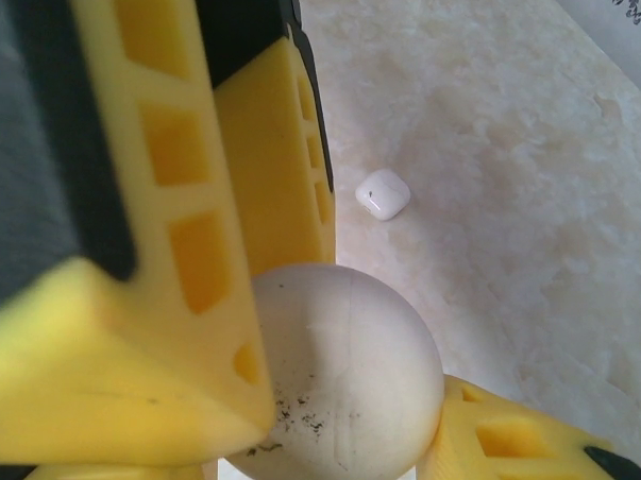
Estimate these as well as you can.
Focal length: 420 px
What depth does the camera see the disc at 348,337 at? Roughly 6.8 centimeters.
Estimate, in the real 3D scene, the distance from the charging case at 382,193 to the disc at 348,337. That's roughly 33.2 centimeters.
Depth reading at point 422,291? Roughly 37.7 centimeters from the viewpoint.
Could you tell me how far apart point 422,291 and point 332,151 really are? About 16.8 centimeters, straight-line.
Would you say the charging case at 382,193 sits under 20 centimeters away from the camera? No
